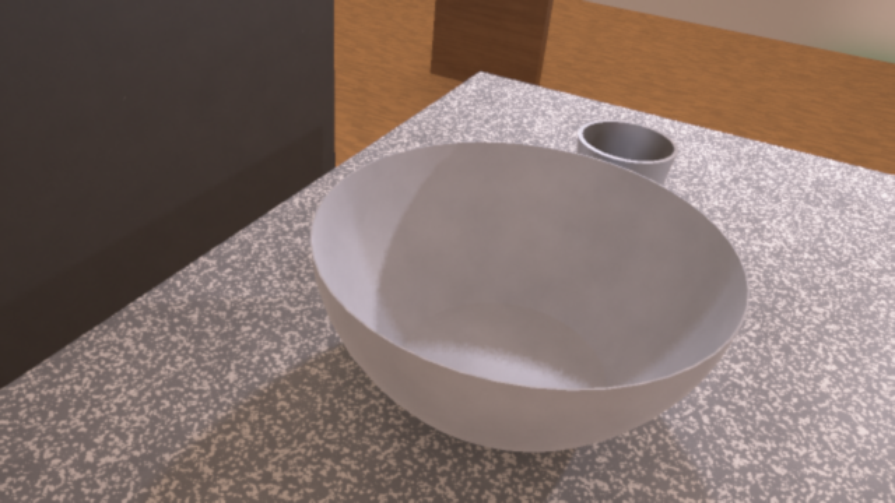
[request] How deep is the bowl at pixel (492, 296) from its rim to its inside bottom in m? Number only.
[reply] 0.106
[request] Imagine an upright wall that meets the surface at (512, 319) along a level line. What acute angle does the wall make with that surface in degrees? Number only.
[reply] 90
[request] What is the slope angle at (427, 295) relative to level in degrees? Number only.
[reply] 46
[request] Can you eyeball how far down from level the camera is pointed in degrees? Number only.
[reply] 34
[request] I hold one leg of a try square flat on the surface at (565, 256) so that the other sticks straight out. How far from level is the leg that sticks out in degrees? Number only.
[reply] 34
